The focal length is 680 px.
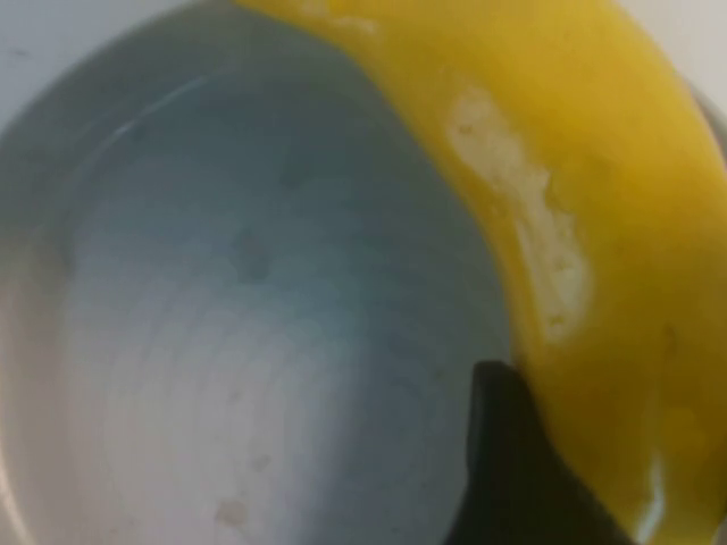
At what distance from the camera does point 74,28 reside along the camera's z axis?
0.134m

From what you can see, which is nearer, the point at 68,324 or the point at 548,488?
the point at 548,488

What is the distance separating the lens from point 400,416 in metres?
0.145

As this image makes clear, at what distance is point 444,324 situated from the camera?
0.138 metres

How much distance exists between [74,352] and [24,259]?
0.022 meters

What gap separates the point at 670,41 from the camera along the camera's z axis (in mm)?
134

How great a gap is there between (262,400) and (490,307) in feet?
0.166

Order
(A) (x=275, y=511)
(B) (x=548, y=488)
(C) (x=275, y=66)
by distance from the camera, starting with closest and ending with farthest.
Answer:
(B) (x=548, y=488) → (C) (x=275, y=66) → (A) (x=275, y=511)

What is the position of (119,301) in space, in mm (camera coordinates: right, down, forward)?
(-46, 4, 136)

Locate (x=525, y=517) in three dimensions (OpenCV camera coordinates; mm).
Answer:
(18, 24, 71)

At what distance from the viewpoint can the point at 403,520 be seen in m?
0.150

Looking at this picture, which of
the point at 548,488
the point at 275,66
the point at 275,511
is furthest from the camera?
the point at 275,511

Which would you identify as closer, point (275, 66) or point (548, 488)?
point (548, 488)

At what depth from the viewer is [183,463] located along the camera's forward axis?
145 mm

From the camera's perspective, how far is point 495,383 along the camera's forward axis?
106mm

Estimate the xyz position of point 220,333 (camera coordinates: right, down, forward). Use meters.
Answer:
(-0.027, 0.011, 0.139)

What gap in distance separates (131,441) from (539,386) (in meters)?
0.085

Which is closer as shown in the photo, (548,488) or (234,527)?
(548,488)

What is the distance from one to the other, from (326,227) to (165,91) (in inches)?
1.61

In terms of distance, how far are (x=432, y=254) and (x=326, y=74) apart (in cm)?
4.0

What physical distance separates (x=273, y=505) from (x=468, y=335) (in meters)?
0.057

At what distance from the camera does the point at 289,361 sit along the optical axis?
14.1cm

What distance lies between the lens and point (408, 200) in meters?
0.134
